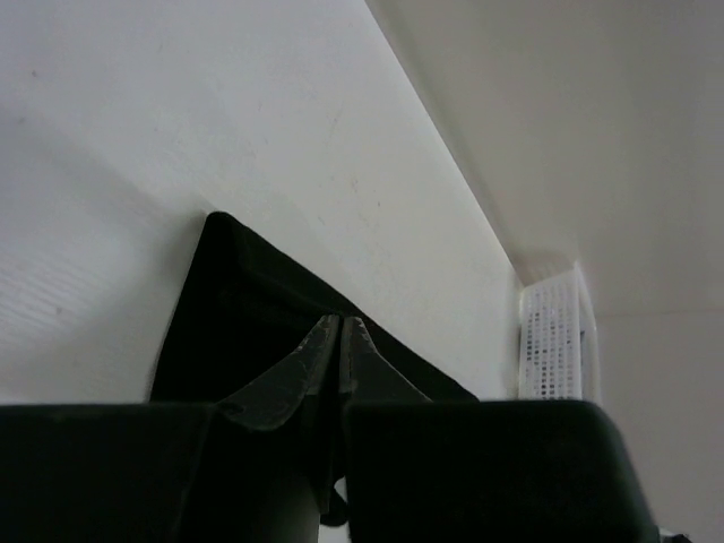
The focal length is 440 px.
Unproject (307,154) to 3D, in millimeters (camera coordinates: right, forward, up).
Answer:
(-38, 358, 100)

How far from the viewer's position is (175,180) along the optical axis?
10.04 inches

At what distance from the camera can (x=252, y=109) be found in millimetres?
313

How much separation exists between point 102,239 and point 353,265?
0.215 metres

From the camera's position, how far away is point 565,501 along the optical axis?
0.029 metres

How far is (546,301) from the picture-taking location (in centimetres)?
79.0

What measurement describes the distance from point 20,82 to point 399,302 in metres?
0.343

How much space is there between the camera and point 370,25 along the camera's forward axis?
0.472m

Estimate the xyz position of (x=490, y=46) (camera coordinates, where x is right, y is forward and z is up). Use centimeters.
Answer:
(16.0, 51.2, 27.0)

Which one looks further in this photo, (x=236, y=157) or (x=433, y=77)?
(x=433, y=77)

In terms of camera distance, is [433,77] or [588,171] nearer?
[433,77]

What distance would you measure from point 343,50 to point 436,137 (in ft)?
0.671

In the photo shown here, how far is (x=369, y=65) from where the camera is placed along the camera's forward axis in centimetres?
45.9

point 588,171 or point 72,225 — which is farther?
point 588,171

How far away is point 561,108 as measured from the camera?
55.6 cm

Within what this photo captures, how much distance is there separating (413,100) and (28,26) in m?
0.417

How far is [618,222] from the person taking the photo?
27.71 inches
